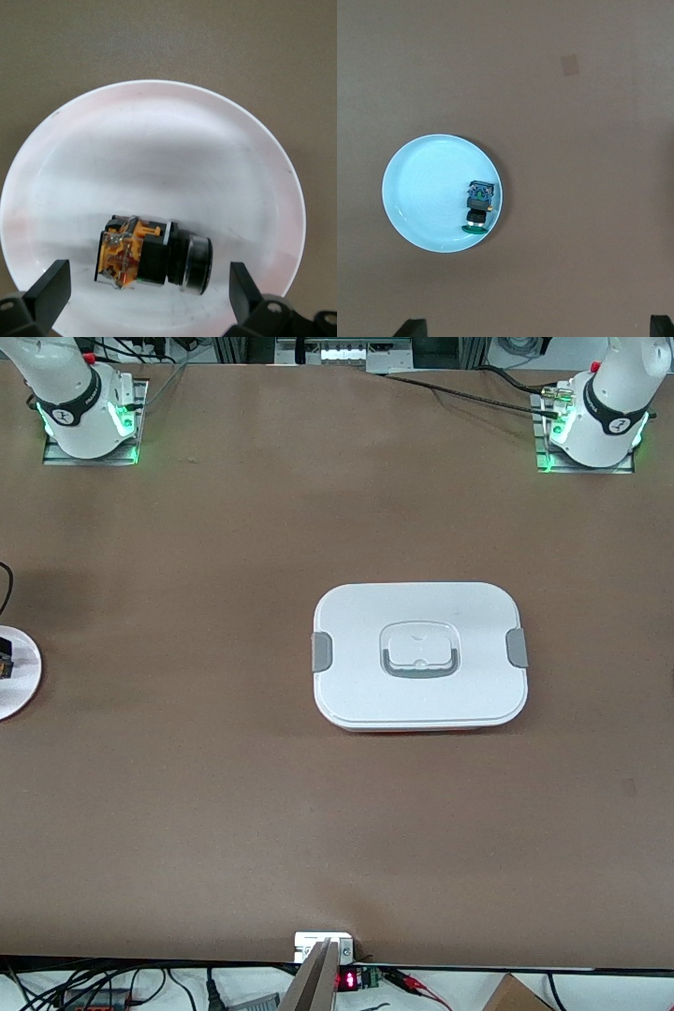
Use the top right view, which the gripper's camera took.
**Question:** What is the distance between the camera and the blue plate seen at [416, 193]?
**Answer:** 61.6 centimetres

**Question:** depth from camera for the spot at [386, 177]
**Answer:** 60.6 centimetres

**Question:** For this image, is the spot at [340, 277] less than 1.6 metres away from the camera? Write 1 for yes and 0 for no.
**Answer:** 1

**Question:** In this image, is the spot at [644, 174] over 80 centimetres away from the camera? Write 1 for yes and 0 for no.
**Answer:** 0

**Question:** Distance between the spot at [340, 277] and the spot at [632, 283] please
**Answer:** 47.7 centimetres

